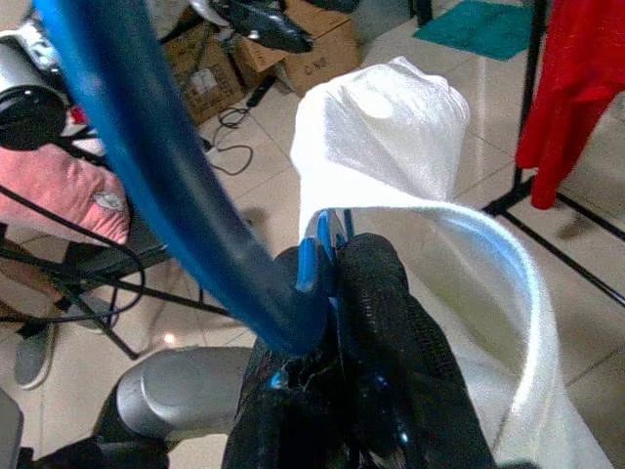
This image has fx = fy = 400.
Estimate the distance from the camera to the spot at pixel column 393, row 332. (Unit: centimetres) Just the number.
6

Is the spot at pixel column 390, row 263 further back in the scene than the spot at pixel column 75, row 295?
no

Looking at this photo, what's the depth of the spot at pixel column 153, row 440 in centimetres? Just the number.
35

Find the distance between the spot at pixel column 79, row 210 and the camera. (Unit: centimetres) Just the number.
88

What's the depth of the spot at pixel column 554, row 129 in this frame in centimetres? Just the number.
68

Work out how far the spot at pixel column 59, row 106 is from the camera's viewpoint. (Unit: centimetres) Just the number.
30

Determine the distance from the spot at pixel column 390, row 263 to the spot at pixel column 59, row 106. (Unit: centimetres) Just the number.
32

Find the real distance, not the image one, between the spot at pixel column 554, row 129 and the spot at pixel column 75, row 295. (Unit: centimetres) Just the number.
107

